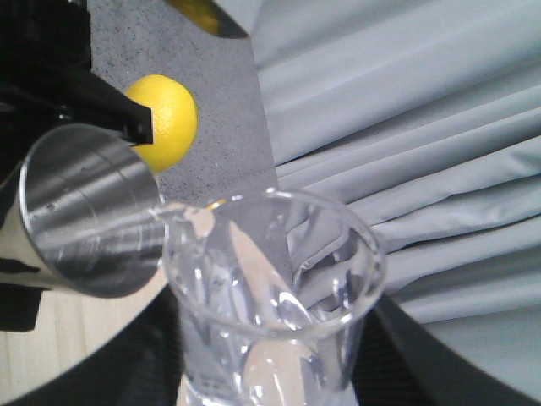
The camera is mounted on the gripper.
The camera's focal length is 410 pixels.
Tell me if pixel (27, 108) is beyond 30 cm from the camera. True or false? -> False.
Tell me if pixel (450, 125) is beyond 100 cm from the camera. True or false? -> False.
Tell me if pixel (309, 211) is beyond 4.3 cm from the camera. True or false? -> True.
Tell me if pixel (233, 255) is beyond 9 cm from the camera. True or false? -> True.
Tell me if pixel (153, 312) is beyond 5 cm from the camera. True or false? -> True.
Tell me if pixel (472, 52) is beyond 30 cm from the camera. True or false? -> True.
